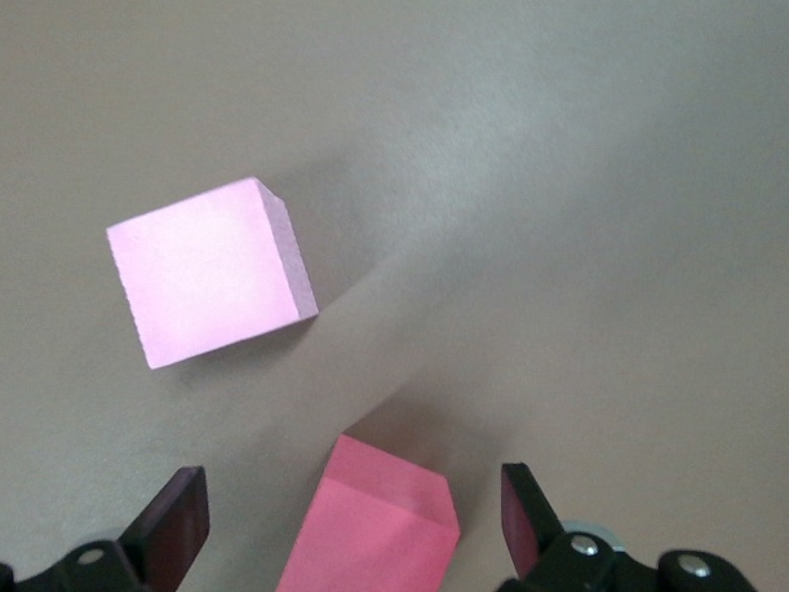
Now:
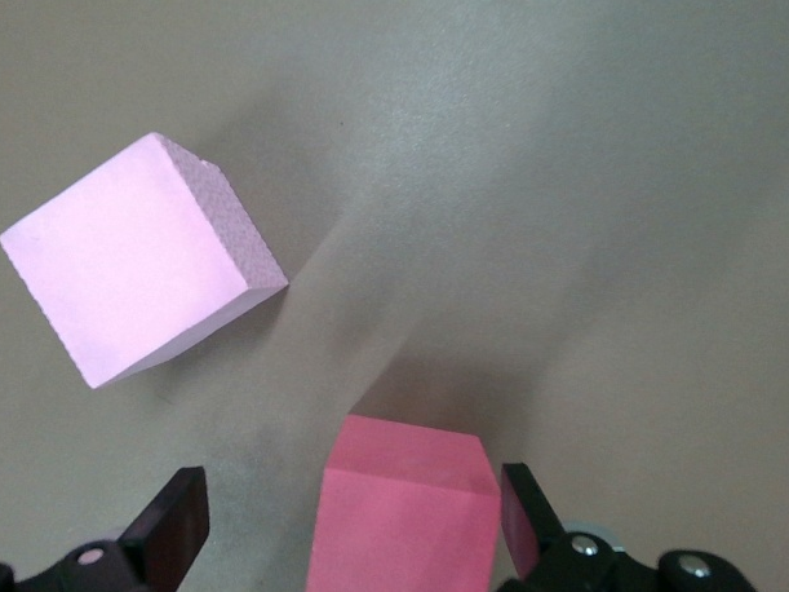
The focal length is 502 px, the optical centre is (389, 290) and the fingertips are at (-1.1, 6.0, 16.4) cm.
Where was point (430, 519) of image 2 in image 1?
[398, 540]
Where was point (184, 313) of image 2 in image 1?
[241, 326]
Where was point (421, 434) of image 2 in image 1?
[400, 466]
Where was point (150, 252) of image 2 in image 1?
[227, 271]
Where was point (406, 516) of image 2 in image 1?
[379, 533]
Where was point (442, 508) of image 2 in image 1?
[409, 532]
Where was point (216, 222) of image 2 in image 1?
[283, 258]
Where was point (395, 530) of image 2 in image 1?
[368, 543]
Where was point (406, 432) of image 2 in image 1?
[388, 460]
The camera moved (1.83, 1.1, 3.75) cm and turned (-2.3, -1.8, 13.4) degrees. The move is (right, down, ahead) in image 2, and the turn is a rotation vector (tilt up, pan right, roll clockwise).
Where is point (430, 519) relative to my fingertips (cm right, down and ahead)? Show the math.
Match in image 1: (398, 540)
Lens distortion: small
With the camera's turn undone = (398, 540) rotated by (2.3, 1.8, -13.4) degrees = (468, 506)
Shift in x = 468 − 430 = 38 px
Pixels from centre = 468 − 389 = 79 px
Depth = (focal length × move right − pixels from centre × move ahead) / shift = (502 × 1.83 − 79 × 3.75) / 38 = (918.66 − 296.25) / 38 = 622.41 / 38 = 16.4 cm
Right of the camera = (x − centre x) × depth / focal length = (430 − 389) × 16.4 / 502 = 1.3 cm
Down from the camera = (y − centre y) × depth / focal length = (519 − 290) × 16.4 / 502 = 7.5 cm
Offset = (right, down, depth) − fingertips = (1.3, 7.5, 16.4) − (-1.1, 6.0, 16.4) = (2.4, 1.5, 0.0) cm
Would closing now pinch that exact spot? maybe
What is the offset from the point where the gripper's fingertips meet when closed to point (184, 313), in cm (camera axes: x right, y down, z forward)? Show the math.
Match in image 1: (241, 326)
Lens distortion: small
With the camera's turn undone = (241, 326) rotated by (2.3, 1.8, -13.4) degrees = (268, 337)
Shift in x = 268 − 184 = 84 px
Pixels from centre = 268 − 389 = -121 px
Depth = (focal length × move right − pixels from centre × move ahead) / shift = (502 × 1.83 − (-121) × 3.75) / 84 = (918.66 − (-453.75)) / 84 = 1372.41 / 84 = 16.3 cm
Right of the camera = (x − centre x) × depth / focal length = (184 − 389) × 16.3 / 502 = -6.7 cm
Down from the camera = (y − centre y) × depth / focal length = (313 − 290) × 16.3 / 502 = 0.7 cm
Offset = (right, down, depth) − fingertips = (-6.7, 0.7, 16.3) − (-1.1, 6.0, 16.4) = (-5.6, -5.3, -0.1) cm
Would closing now pinch that exact spot? no
